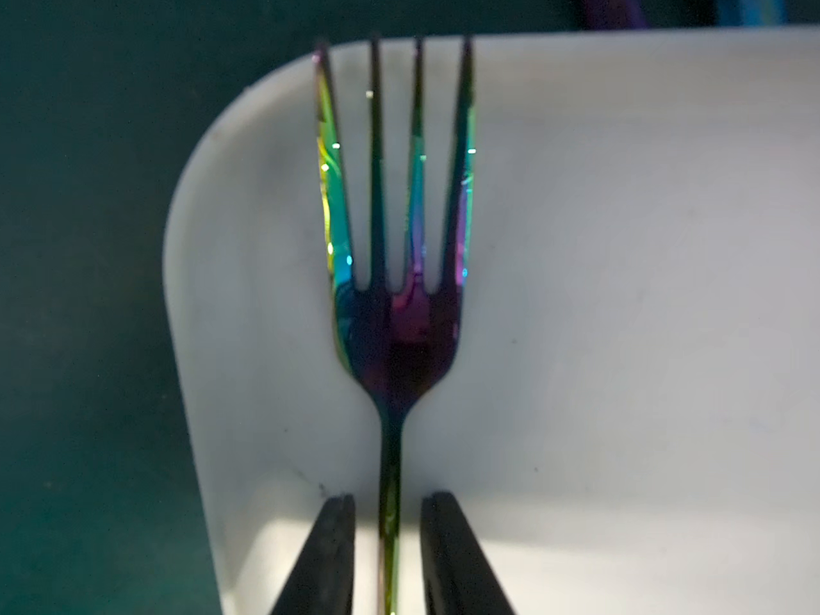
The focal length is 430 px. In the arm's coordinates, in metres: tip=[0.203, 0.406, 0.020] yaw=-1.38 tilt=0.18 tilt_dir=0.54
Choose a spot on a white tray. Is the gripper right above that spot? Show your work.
White tray: pixel (698, 316)
Where the gripper would land: (379, 531)
Offset right in the image: about 0.059 m
Offset up in the image: about 0.050 m
Image right, in the arm's axes = (cos(yaw), sin(yaw)) = (cos(-1.38), sin(-1.38)) = (0.190, -0.982)
Image up, in the arm's axes = (-sin(yaw), cos(yaw)) = (0.982, 0.190)
Move = offset right * image right + offset up * image up = 0.059 * (0.190, -0.982) + 0.050 * (0.982, 0.190) = (0.060, -0.048) m
Target = tip + move = (0.203, 0.406) + (0.060, -0.048) = (0.263, 0.358) m
Distance to move = sqrt(0.060^2 + (-0.048)^2) = 0.077 m
Lined up (within 0.02 m)? 0.077 >= 0.02, so no
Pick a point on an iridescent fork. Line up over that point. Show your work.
Iridescent fork: pixel (397, 316)
Where the gripper would land: (379, 531)
Offset right in the image: about 0.003 m
Offset up in the image: about 0.048 m
Image right, in the arm's axes = (cos(yaw), sin(yaw)) = (cos(-1.38), sin(-1.38)) = (0.190, -0.982)
Image up, in the arm's axes = (-sin(yaw), cos(yaw)) = (0.982, 0.190)
Move = offset right * image right + offset up * image up = 0.003 * (0.190, -0.982) + 0.048 * (0.982, 0.190) = (0.048, 0.006) m
Target = tip + move = (0.203, 0.406) + (0.048, 0.006) = (0.251, 0.412) m
Distance to move = sqrt(0.048^2 + 0.006^2) = 0.048 m
Lined up before moving (within 0.02 m)? 0.048 >= 0.02, so no
